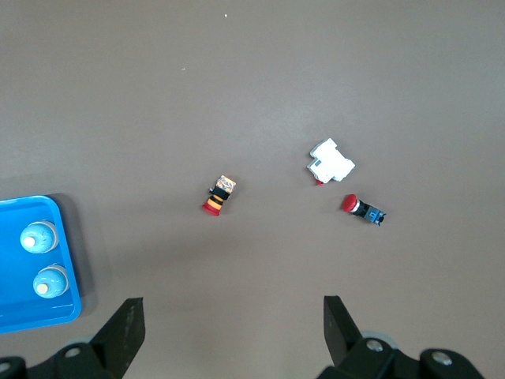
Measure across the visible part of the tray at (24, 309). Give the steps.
True size ≈ 26.6 cm
Opposite edges: (40, 195), (40, 326)
Apparent size = 326 - 195 = 131 px
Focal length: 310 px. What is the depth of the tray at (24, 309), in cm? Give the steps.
Depth = focal length * true size / apparent size = 310 * 26.6 / 131 = 62.9 cm
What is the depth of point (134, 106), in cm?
59.2
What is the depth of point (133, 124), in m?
0.60
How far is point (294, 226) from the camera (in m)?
0.63
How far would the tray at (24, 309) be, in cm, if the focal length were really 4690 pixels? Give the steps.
Depth = focal length * true size / apparent size = 4690 * 26.6 / 131 = 952.3 cm
